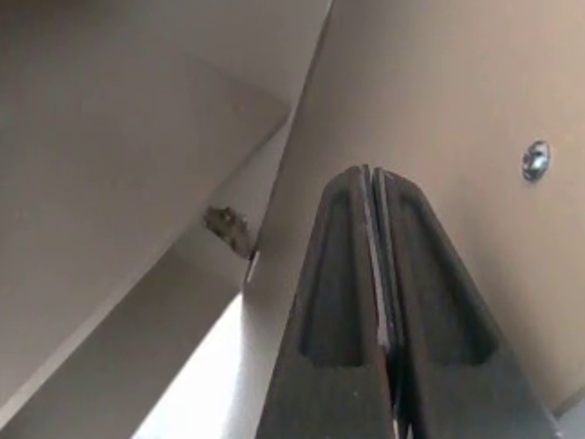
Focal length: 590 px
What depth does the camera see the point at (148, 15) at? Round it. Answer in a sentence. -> From the lens, the point at (148, 15) is about 0.56 m away.
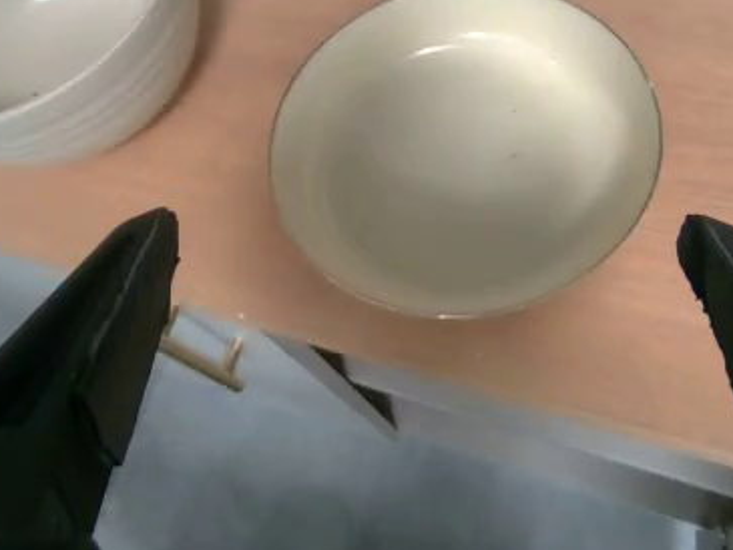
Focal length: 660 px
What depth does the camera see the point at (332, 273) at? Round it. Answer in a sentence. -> From the lens, the point at (332, 273) is about 0.24 m away.
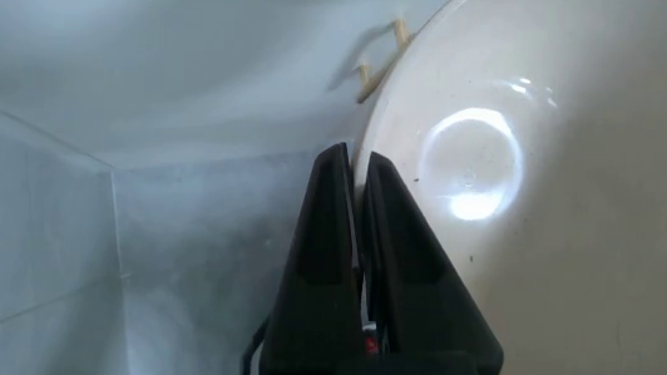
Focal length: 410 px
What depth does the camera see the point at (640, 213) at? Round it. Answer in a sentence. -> From the lens, the point at (640, 213) is about 0.18 m away.
